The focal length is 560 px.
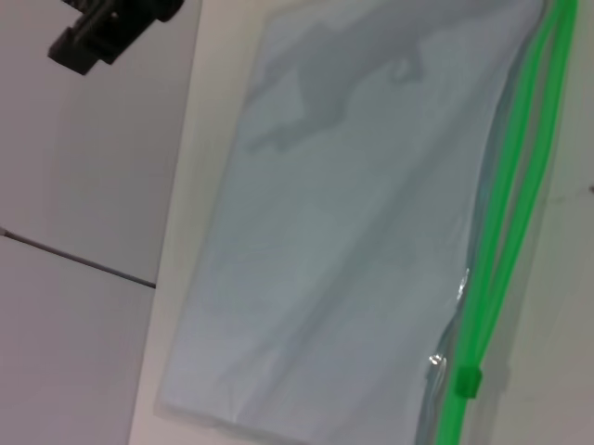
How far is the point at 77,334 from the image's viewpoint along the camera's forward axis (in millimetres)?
378

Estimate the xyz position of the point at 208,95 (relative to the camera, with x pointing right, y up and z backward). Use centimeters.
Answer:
(-6.8, 10.7, -46.7)

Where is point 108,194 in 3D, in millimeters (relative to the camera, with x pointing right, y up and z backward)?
(-133, 22, -414)

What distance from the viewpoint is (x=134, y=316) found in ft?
1.36

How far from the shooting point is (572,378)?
22.5 centimetres

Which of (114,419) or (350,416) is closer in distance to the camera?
(350,416)

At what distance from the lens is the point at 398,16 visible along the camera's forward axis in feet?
1.08

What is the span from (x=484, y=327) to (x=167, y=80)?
1.128ft

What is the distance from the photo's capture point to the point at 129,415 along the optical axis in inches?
15.80

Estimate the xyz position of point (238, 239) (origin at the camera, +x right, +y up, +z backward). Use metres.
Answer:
(-0.035, -0.010, -0.377)

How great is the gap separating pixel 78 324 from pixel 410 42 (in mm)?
275

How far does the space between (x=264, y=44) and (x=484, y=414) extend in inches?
11.93

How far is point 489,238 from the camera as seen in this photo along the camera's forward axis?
0.851 feet

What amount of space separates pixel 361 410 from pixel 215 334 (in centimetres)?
12.0

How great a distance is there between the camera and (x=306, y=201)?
33.9 centimetres

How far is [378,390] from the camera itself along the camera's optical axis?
0.27m

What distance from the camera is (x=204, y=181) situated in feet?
1.41

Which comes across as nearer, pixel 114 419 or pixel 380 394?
pixel 380 394

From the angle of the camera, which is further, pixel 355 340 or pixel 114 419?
pixel 114 419

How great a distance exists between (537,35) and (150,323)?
31.5 cm

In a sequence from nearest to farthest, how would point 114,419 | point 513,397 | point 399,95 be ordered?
point 513,397 < point 399,95 < point 114,419

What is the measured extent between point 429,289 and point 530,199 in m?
0.06

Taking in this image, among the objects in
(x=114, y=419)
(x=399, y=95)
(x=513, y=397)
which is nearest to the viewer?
(x=513, y=397)
